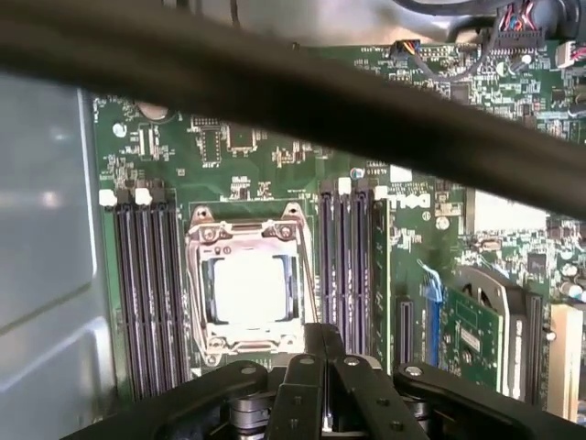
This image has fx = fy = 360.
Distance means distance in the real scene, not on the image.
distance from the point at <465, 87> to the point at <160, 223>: 0.20 metres.
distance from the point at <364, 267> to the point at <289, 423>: 0.15 metres.
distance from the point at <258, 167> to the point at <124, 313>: 0.12 metres.
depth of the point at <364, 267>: 0.22 metres.
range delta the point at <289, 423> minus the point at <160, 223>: -0.14 metres.
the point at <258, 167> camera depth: 0.22 metres.
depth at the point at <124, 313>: 0.22 metres.
